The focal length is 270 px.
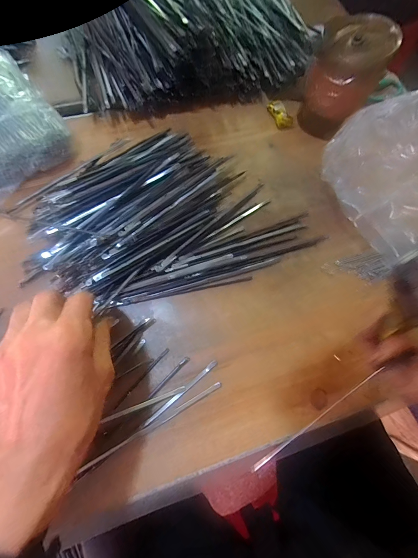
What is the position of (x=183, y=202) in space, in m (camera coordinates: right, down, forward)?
(-0.031, -0.091, 0.318)

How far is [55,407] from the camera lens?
0.164 m

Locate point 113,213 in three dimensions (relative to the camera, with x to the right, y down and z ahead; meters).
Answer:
(-0.107, -0.073, 0.297)

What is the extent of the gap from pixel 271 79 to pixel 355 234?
0.844 ft

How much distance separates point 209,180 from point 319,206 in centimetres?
14.9

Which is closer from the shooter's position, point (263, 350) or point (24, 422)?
point (24, 422)

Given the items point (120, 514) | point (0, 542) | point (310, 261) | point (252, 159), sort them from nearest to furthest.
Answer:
point (0, 542) < point (120, 514) < point (310, 261) < point (252, 159)

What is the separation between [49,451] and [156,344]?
14.0cm

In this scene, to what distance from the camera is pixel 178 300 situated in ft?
0.989

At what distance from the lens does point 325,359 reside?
0.959 ft

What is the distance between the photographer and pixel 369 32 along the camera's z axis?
292mm

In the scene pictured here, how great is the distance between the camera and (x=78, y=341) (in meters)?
0.180

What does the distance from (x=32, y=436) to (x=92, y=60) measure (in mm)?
463

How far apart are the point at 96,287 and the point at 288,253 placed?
22.8 centimetres

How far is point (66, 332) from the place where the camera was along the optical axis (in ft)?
0.576

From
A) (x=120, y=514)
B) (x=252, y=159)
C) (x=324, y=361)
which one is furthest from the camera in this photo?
(x=252, y=159)

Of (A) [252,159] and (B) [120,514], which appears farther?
(A) [252,159]

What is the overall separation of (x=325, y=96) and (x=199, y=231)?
9.04 inches

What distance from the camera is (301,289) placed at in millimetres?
320

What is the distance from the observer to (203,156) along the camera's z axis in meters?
0.331

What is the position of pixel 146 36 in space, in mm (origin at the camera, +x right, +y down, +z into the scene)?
(-76, -295, 323)

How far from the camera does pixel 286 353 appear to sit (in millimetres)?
292

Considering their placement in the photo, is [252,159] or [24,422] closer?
[24,422]
